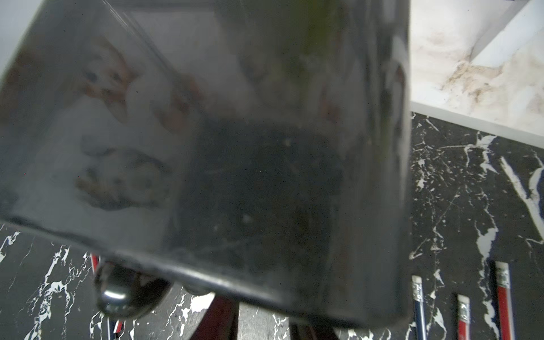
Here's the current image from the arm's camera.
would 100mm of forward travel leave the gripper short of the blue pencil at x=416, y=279 No
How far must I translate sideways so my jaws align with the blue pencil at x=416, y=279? Right 145mm
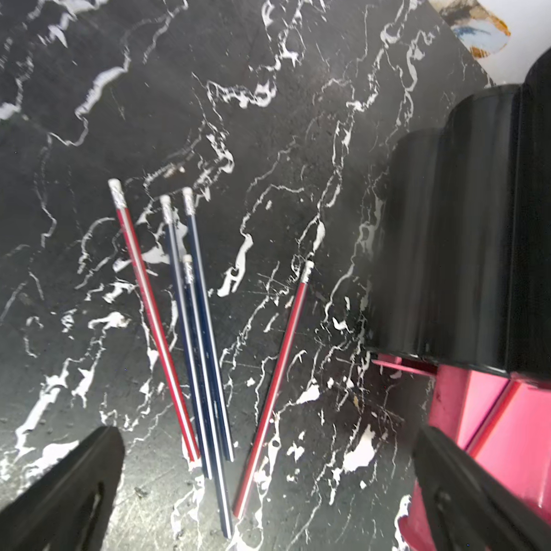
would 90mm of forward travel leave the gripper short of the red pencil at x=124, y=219 Yes
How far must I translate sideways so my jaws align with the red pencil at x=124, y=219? Left 97mm
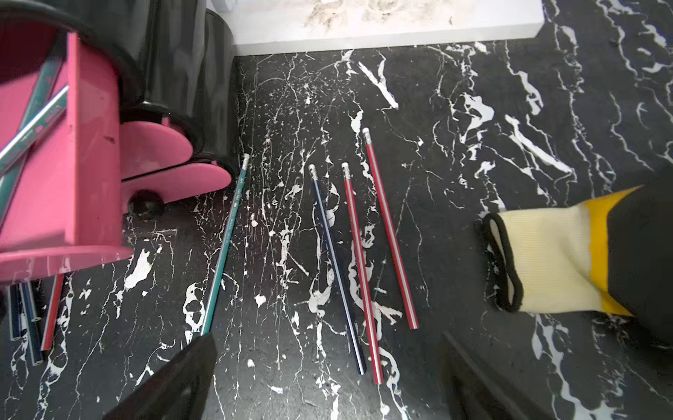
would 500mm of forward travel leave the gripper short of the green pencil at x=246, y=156 No
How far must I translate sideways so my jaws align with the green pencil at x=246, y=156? Left 96mm
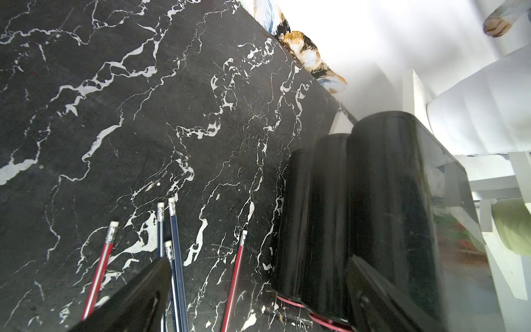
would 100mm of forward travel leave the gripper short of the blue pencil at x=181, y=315 No
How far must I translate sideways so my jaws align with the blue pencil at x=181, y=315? Left 83mm
